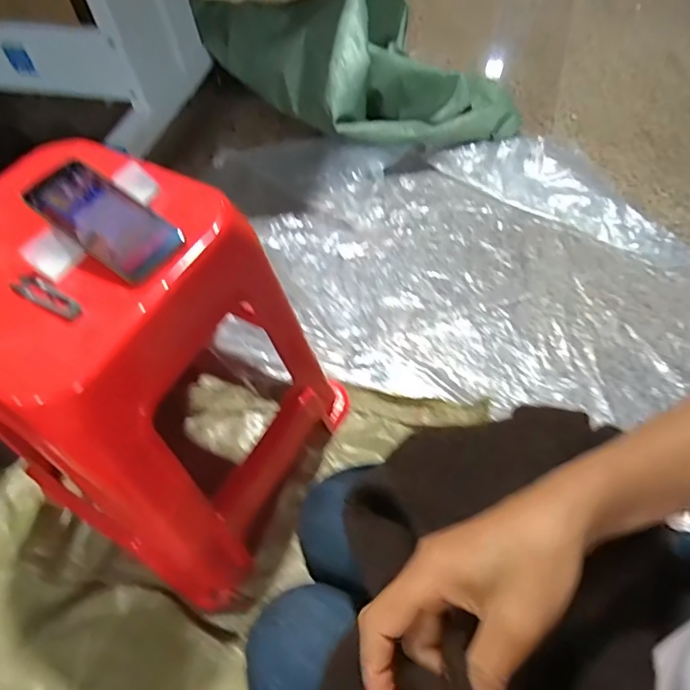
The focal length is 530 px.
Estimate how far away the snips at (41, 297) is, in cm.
51.9
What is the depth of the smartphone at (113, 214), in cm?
53.6
